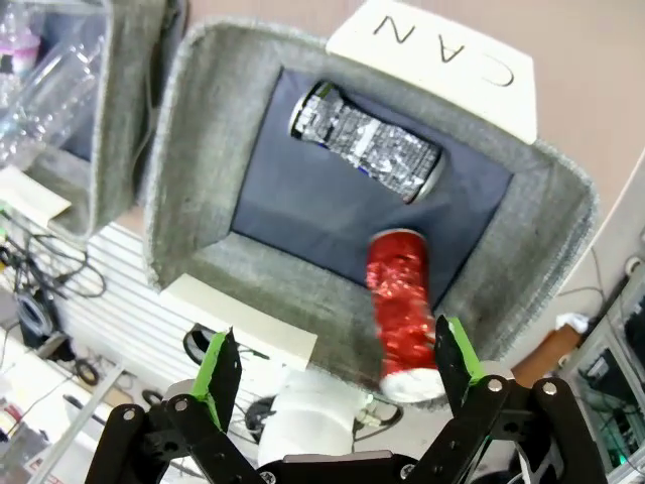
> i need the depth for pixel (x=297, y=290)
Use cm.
About 34.2 cm.
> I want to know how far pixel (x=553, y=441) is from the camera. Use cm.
About 7.2 cm.
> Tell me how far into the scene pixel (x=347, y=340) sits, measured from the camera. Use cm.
About 32.8 cm.
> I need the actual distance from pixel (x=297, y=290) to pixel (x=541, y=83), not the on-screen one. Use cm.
About 28.3 cm.
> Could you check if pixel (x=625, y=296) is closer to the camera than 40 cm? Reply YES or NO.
NO.
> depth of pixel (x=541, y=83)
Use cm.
About 23.6 cm.
